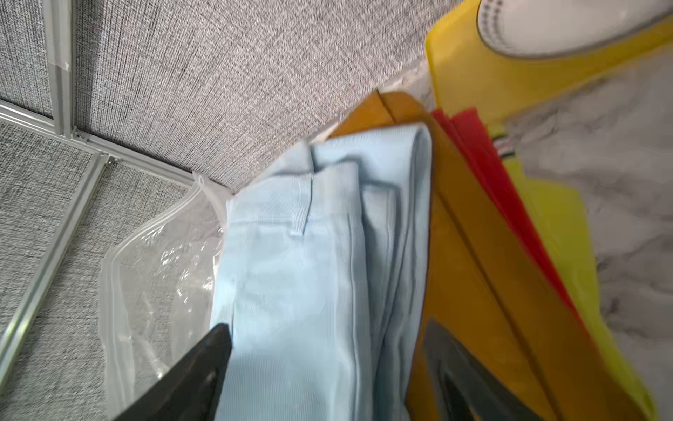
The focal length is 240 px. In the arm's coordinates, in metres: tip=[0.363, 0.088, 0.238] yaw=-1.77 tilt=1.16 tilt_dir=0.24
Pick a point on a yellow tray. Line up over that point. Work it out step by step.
Yellow tray: at (482, 79)
Where the gripper would land: (420, 342)
Error right in the picture ≈ 0.082 m
Error up in the picture ≈ 0.294 m
Picture right, in the arm's axes = (cos(yaw), sin(yaw)) = (cos(-1.77), sin(-1.77)) = (-0.198, -0.980)
Picture up, in the arm's axes = (-sin(yaw), cos(yaw)) = (0.980, -0.198)
Move = error right × picture right + error up × picture up = 0.082 × (-0.198, -0.980) + 0.294 × (0.980, -0.198) = (0.272, -0.139) m
Target = tip + move = (0.363, 0.088) + (0.272, -0.139) = (0.635, -0.051) m
Distance to move = √(0.272² + (-0.139)²) = 0.305 m
Lined up to begin with (within 0.02 m)? 0.305 ≥ 0.02, so no
